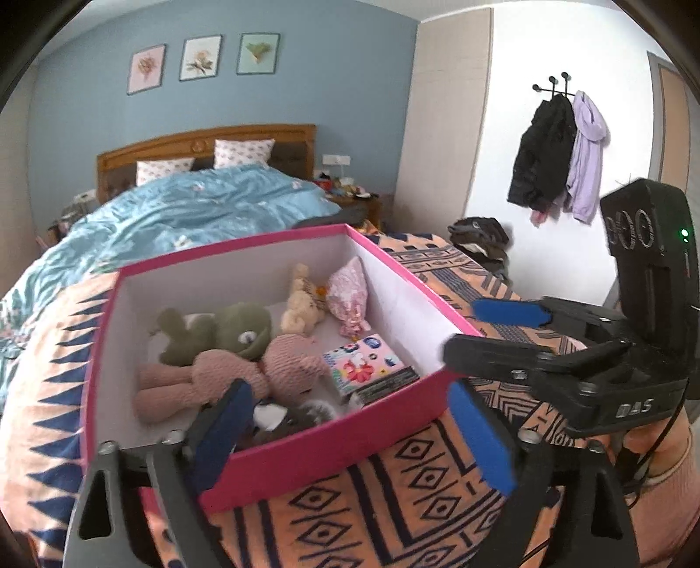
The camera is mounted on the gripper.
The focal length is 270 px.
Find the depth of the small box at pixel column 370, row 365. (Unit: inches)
10 inches
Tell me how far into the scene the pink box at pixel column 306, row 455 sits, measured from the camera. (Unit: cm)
14 centimeters
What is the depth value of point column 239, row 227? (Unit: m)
0.83 meters
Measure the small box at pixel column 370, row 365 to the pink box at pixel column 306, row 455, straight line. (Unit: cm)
13 centimeters
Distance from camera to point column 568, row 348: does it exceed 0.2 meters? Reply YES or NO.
YES
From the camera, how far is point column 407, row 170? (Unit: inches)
84 inches
